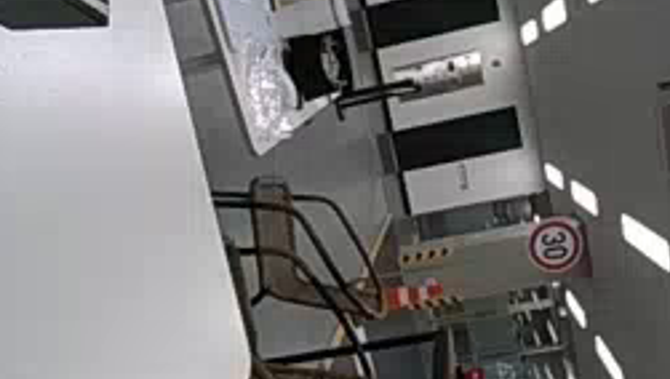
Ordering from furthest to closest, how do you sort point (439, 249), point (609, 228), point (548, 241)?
point (439, 249) > point (609, 228) > point (548, 241)

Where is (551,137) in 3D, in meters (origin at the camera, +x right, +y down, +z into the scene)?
(3.361, -0.808, 8.800)

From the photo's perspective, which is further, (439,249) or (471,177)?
(471,177)

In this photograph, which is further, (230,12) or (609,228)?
(609,228)

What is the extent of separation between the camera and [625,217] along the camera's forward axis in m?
5.652

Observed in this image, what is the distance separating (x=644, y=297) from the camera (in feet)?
17.890

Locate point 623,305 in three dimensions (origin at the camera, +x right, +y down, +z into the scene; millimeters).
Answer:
(3293, 1326, 6332)

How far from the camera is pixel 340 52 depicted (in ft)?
5.396

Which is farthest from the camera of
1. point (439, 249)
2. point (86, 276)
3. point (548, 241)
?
point (439, 249)

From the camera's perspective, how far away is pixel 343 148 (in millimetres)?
6884

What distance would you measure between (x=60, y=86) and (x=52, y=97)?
0.015m

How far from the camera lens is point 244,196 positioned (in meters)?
1.950

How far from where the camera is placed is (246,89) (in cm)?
119.4

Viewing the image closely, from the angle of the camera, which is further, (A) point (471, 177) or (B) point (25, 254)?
(A) point (471, 177)

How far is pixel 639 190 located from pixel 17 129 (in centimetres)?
556.2

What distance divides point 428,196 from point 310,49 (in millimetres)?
9063

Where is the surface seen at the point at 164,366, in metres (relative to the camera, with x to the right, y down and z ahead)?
(-0.152, 0.159, 0.525)

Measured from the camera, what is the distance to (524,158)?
10.065 meters

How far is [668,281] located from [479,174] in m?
5.607

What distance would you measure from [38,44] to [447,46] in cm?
1014.7

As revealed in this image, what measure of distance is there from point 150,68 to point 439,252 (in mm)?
7821

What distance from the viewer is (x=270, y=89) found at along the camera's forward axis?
132.6cm

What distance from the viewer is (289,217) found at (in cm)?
208.3
